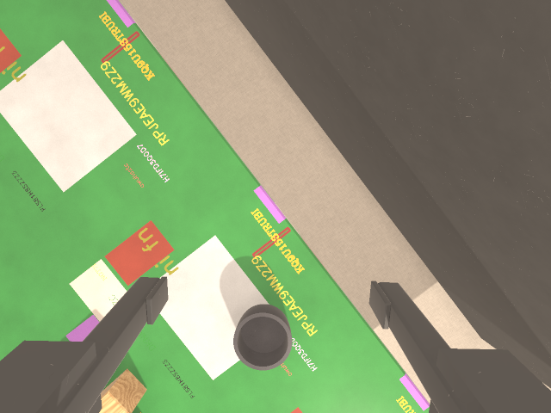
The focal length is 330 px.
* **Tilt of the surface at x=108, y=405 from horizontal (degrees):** 0
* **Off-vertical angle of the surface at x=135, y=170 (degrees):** 90
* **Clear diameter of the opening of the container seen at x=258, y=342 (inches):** 1.8
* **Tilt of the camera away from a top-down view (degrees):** 3
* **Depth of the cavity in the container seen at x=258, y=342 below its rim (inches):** 0.9
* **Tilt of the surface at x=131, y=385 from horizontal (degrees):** 90
